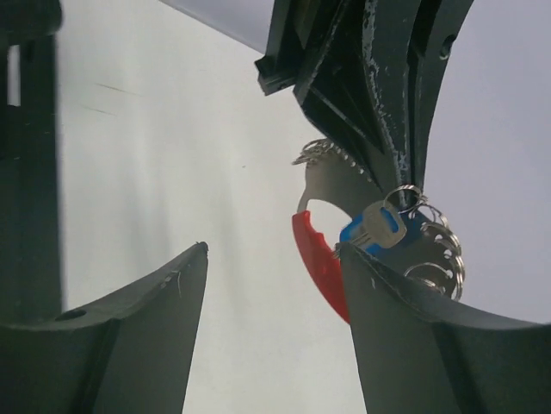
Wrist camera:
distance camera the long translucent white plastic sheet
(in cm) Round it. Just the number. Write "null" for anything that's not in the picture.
null
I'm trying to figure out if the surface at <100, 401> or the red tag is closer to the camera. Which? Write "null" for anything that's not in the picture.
surface at <100, 401>
